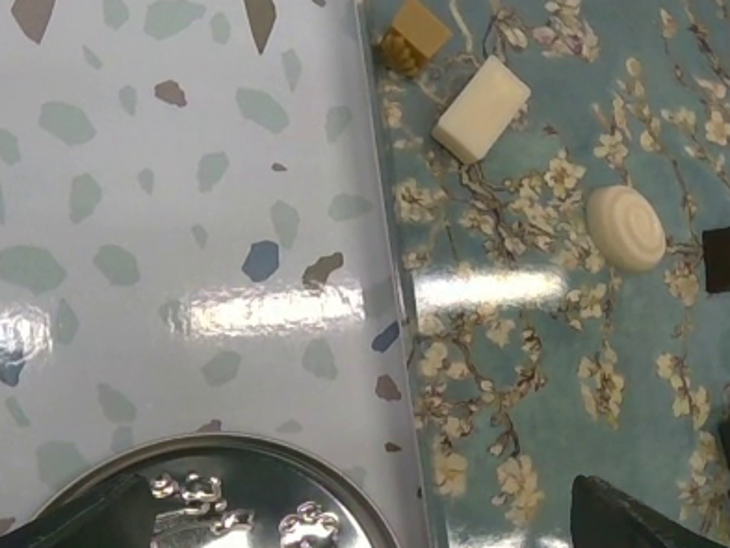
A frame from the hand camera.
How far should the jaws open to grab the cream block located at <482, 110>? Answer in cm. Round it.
2
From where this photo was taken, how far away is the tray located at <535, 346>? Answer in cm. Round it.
28
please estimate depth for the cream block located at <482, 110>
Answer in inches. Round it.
10
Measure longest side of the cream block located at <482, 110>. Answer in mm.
38
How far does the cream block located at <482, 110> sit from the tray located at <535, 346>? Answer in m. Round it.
0.09
